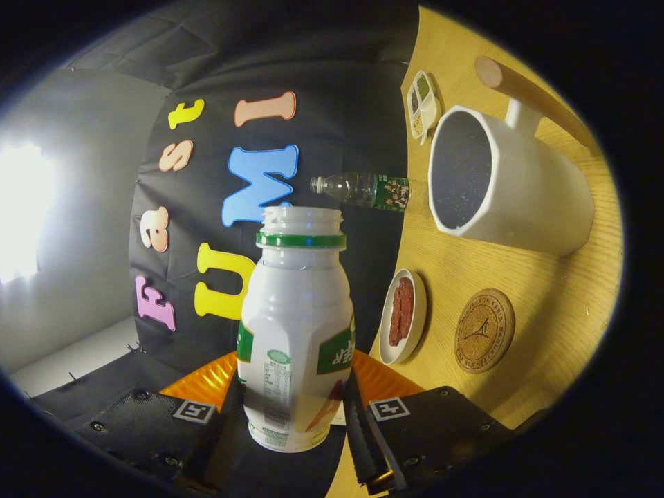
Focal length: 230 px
How far does the green label seen at <389, 193> sit from the point at <275, 337> (metres)? Roughly is fine. Answer in a sentence.
The distance from the point at <275, 337> to the green label seen at <389, 193> is 0.31 m.
How far does the divided dish seen at <422, 105> sit from the white juice bottle seen at <295, 325> (metres)? Roughly is fine. Answer in a sentence.
The distance from the white juice bottle seen at <295, 325> to the divided dish seen at <422, 105> is 0.54 m.
How far does the point at <266, 326> sit from the point at <484, 263> (metres)? Roughly is fine. Answer in a sentence.
The distance from the point at <484, 263> to the point at <266, 326> is 0.23 m.
How far does the point at <307, 278> sit from the point at <136, 186> (metres)? Roughly is fine. Answer in a sentence.
The distance from the point at <136, 186> to the point at <307, 278> is 1.29 m.
How far does the point at <455, 318> sit from the point at <319, 235> (metres)? Roughly is fine. Answer in a sentence.
The distance from the point at <319, 235> to the point at <455, 318> is 0.25 m.
